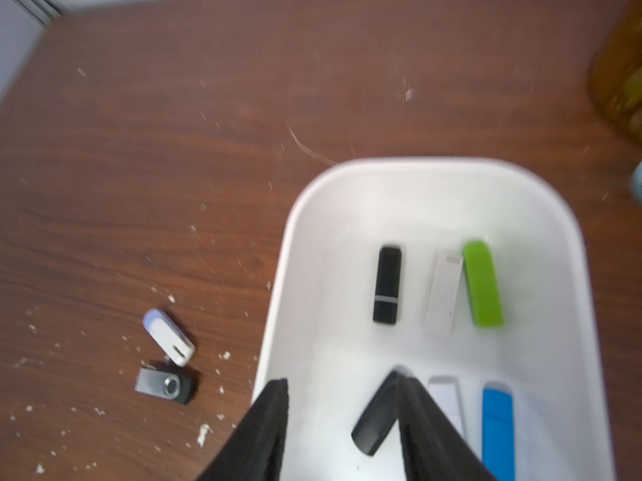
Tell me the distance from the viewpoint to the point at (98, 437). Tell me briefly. The point at (98, 437) has a depth from the camera of 239 mm.
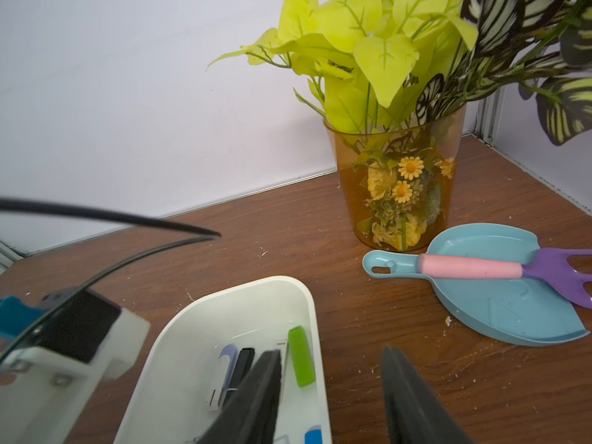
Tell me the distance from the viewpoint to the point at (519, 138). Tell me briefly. The point at (519, 138) has a depth from the camera of 432 mm.
